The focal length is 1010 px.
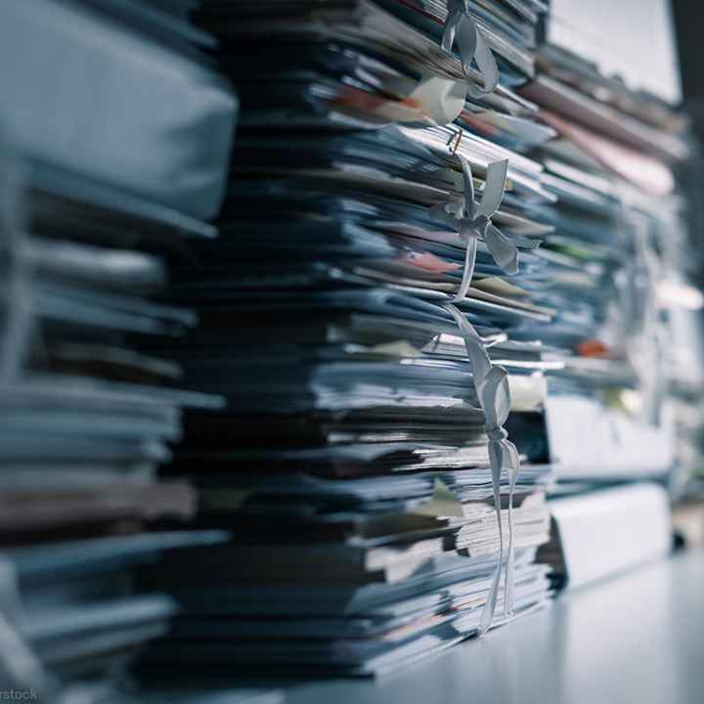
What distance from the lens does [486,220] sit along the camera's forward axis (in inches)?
30.1

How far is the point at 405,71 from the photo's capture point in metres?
0.73

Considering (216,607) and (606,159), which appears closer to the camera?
(216,607)

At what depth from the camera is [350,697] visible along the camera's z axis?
617 millimetres

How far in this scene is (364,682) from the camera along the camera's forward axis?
63cm

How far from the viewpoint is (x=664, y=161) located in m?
1.48

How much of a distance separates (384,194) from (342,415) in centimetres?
17

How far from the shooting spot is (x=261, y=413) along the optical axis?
2.16ft

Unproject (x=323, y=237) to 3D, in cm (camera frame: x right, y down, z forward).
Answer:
(-2, -8, 67)

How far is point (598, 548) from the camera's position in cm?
114

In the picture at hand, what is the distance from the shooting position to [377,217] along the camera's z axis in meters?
0.71

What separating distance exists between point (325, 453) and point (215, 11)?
0.30m

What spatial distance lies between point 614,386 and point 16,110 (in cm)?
92

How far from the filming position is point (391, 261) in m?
0.70

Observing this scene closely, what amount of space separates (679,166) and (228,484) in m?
1.32

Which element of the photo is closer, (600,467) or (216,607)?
(216,607)

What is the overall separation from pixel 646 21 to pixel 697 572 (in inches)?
29.1

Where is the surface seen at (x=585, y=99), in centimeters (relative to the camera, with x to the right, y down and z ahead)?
(27, -30, 119)

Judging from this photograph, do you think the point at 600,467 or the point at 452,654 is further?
the point at 600,467

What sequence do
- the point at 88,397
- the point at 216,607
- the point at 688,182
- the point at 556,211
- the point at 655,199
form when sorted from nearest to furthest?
the point at 88,397 → the point at 216,607 → the point at 556,211 → the point at 655,199 → the point at 688,182

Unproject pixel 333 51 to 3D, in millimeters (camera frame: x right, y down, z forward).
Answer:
(-12, -201, 677)

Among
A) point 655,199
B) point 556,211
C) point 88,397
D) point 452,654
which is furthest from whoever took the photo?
point 655,199

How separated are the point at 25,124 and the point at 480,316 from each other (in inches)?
17.3
